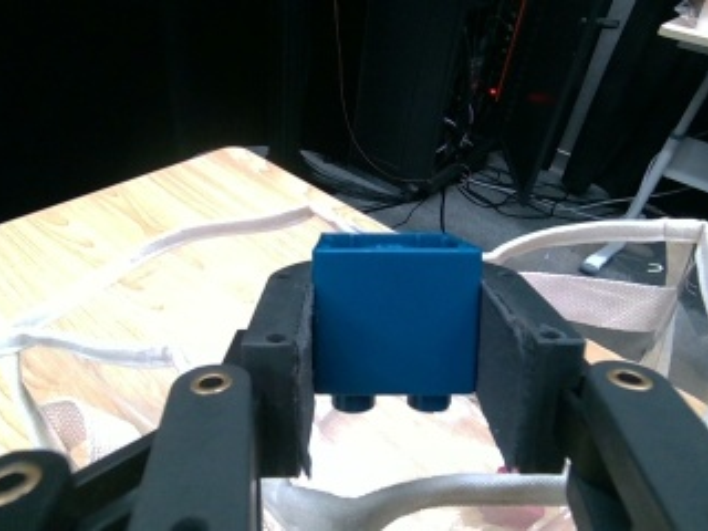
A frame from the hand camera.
From this vantage point, how far off is the spot at pixel (164, 184) in inches? 21.7
From this vantage point, how far off is the spot at pixel (667, 32) in inches? 44.7
From this vantage point, how far off is the spot at pixel (669, 251) in inches? 8.5
From this vantage point, how far off is the spot at pixel (428, 463) in inches? 12.6
From this vantage point, how far off is the spot at pixel (543, 40) in inches? 64.3
From this vantage point, how far off is the spot at pixel (346, 279) in inches? 3.5
Estimate the camera's range to the spot at pixel (366, 337). (in inches) 3.6
